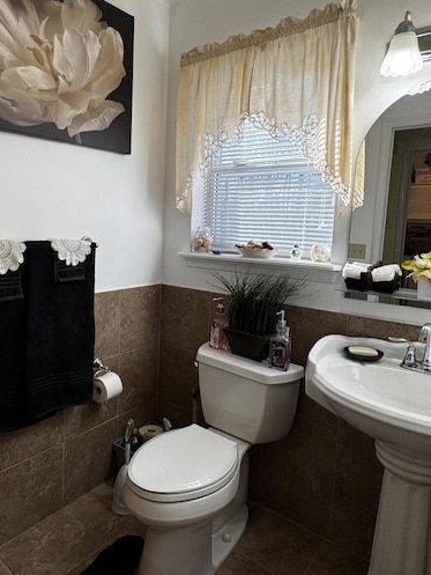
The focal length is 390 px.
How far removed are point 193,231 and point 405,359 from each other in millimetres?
1136

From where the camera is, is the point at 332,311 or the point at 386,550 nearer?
the point at 386,550

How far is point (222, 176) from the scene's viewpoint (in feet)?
6.82

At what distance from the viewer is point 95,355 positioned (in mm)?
1836

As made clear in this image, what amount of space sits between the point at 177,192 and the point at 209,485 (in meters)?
1.36

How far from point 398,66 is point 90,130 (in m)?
1.22

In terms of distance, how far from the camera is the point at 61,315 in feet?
5.14

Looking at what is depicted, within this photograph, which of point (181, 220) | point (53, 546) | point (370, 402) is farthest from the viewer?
point (181, 220)

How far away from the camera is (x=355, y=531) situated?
1.75 meters

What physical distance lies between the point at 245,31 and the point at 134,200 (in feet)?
3.10

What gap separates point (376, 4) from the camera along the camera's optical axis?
4.98 ft

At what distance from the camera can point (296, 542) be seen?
71.4 inches

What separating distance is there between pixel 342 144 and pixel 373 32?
17.1 inches

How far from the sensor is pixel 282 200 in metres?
1.92

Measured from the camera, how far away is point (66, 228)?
1645mm

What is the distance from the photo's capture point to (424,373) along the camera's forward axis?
144cm

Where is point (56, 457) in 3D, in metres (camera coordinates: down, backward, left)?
(0.76, -1.73, 0.73)

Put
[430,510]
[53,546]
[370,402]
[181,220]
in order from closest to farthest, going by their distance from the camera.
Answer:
[370,402], [430,510], [53,546], [181,220]

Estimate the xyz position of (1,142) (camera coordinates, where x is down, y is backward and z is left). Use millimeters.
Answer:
(-553, -1360, 819)

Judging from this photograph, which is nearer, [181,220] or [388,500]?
[388,500]

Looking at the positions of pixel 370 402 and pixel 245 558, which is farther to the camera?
pixel 245 558

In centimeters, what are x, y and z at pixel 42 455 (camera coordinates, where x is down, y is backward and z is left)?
(73, -166, 77)

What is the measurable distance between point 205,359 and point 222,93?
1252mm
